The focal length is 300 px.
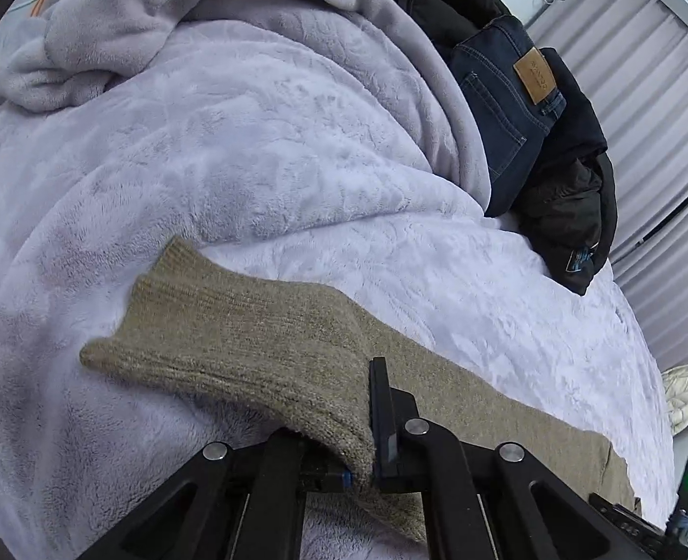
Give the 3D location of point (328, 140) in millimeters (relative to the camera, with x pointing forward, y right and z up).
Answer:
(192, -11, 95)

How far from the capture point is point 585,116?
334 millimetres

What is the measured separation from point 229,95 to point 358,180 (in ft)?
0.352

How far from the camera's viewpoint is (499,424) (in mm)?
165

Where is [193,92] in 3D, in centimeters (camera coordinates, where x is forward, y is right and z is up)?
(14.1, -9.2, 11.3)

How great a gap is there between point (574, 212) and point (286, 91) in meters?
0.468

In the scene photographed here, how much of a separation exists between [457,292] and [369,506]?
0.627ft

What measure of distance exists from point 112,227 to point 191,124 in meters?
0.071

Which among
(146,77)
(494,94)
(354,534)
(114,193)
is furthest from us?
(494,94)

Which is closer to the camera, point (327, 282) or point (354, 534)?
point (354, 534)

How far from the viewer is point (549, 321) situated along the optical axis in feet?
1.136

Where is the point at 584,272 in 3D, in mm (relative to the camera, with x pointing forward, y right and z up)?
(453, 464, 19)

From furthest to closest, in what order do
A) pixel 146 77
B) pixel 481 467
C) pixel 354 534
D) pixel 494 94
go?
pixel 494 94
pixel 146 77
pixel 354 534
pixel 481 467

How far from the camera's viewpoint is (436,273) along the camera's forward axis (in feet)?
0.773

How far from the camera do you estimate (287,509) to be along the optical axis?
49 millimetres

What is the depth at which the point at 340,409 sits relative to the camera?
8.0 centimetres

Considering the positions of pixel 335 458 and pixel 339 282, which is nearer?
pixel 335 458

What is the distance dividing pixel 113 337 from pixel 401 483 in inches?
4.38

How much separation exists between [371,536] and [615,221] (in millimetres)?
636

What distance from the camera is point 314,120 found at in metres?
0.185

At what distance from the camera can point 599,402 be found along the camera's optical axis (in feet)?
1.003

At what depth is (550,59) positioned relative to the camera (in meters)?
0.324

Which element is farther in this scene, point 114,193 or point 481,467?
point 114,193
